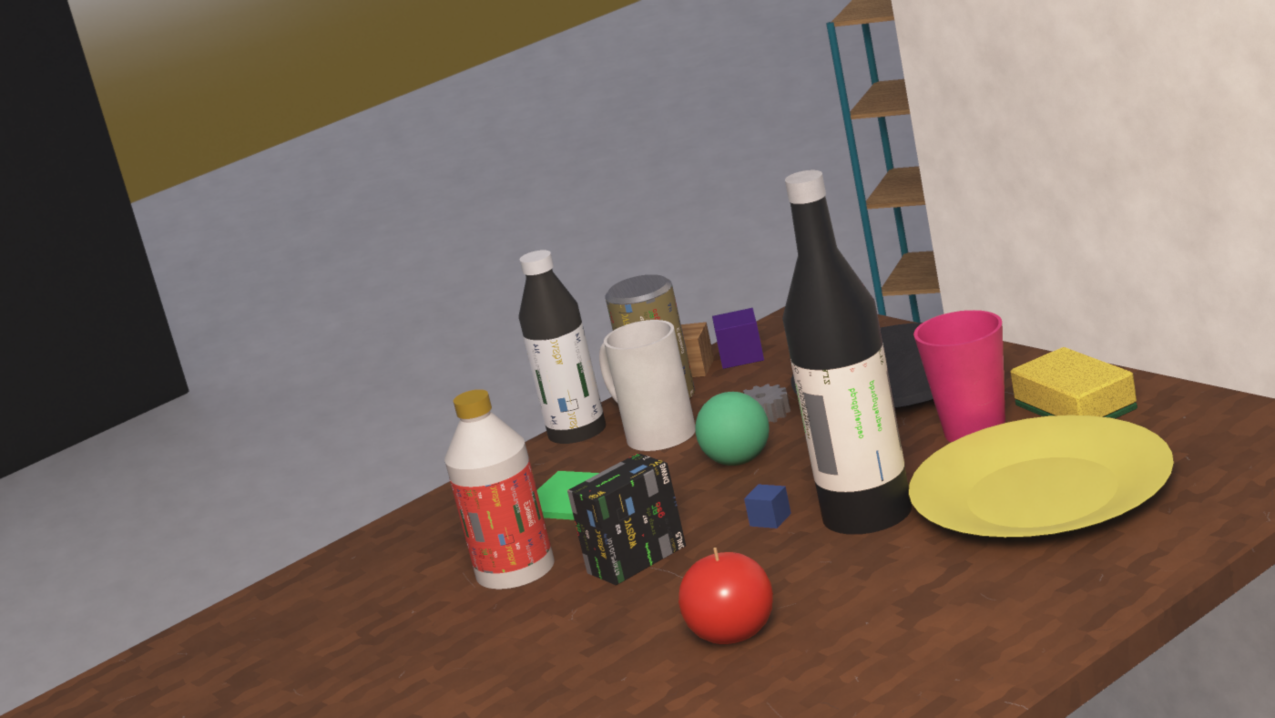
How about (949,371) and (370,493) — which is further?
(370,493)

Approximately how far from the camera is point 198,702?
1774 mm

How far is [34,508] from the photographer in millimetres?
4378

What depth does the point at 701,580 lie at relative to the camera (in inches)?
65.12

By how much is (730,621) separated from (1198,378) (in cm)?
78.8

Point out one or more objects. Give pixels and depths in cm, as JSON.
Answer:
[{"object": "bottle", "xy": [496, 497], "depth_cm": 181.3}]

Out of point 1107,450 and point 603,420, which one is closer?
point 1107,450

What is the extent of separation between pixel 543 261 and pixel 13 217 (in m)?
2.726

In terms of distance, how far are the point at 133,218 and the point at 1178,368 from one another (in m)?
2.930

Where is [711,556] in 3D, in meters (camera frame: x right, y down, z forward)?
(0.057, 0.152, 1.677)

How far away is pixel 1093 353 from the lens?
7.641 ft

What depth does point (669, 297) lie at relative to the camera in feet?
6.860

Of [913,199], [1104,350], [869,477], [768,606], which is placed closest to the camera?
[768,606]

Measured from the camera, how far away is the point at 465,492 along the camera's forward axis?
181.7 cm

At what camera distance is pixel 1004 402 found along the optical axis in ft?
6.493

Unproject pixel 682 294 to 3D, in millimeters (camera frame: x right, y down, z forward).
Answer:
(98, -139, 4733)

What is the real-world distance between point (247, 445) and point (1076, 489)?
291.0 cm

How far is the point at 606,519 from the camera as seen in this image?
70.43 inches
